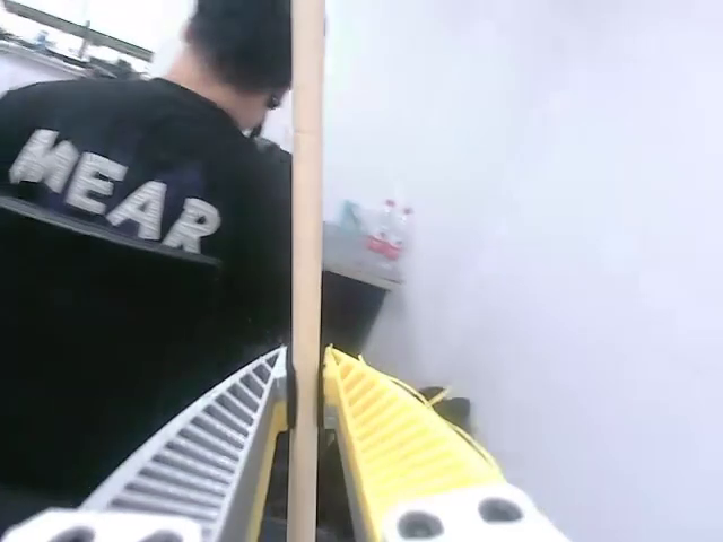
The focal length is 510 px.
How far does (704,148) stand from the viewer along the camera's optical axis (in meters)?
0.69

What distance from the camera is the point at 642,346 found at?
2.249 ft

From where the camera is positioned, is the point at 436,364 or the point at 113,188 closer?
the point at 113,188

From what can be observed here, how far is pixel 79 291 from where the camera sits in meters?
0.56

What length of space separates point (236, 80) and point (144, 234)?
0.23 meters

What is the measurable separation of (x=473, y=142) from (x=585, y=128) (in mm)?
294

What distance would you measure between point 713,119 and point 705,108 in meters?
0.02

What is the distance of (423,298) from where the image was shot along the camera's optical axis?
1151mm

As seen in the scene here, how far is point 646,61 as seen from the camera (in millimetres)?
810

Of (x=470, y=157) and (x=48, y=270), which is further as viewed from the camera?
(x=470, y=157)

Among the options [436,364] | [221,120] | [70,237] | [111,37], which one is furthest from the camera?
[111,37]

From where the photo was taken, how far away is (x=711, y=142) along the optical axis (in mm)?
681

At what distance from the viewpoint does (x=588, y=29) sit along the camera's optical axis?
3.081ft

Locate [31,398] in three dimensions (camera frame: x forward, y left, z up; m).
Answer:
(0.586, 0.378, -0.148)

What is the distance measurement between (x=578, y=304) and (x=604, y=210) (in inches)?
5.97

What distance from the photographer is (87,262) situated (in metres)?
0.56

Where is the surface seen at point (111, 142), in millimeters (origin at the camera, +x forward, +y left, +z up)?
(573, 278, 141)

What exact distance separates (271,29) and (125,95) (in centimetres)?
19.4

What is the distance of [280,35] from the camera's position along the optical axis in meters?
0.65

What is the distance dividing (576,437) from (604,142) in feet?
1.54

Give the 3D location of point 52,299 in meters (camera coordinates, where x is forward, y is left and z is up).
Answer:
(0.559, 0.336, -0.034)

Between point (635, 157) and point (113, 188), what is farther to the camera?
point (635, 157)

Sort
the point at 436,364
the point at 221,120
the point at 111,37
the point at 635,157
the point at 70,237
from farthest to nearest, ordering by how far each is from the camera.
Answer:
1. the point at 111,37
2. the point at 436,364
3. the point at 635,157
4. the point at 221,120
5. the point at 70,237
